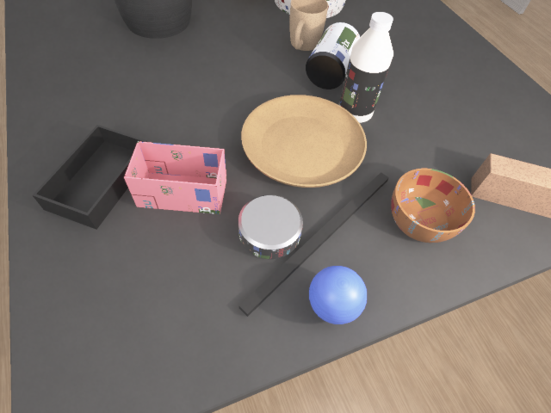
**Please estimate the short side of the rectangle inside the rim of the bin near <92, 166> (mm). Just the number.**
78

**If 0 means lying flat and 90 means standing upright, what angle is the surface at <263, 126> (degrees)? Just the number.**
19

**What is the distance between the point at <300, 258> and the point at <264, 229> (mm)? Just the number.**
60

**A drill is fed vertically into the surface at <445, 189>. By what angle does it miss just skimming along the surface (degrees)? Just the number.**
12

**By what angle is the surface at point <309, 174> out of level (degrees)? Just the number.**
3

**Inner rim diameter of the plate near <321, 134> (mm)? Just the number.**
192

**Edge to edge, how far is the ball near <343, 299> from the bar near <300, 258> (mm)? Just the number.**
34

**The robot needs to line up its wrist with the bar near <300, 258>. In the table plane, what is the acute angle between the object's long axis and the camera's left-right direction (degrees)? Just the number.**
46

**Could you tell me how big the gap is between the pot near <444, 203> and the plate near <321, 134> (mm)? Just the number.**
64

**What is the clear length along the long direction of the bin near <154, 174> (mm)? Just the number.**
115

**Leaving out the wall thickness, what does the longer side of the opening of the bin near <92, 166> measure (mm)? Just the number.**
136

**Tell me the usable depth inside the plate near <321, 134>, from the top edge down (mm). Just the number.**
20

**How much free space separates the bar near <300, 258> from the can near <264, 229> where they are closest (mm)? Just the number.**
5

